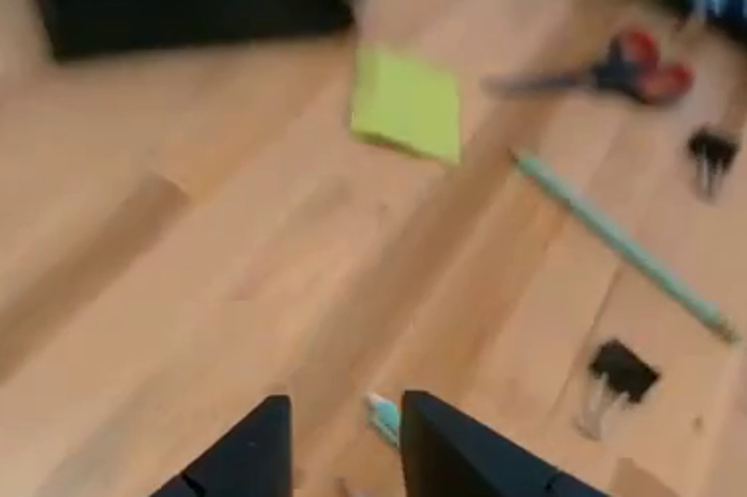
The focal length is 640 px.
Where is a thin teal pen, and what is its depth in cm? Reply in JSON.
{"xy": [643, 260], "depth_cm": 40.6}
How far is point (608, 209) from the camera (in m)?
0.423
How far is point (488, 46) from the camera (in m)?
0.473
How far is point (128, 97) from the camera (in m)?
0.368
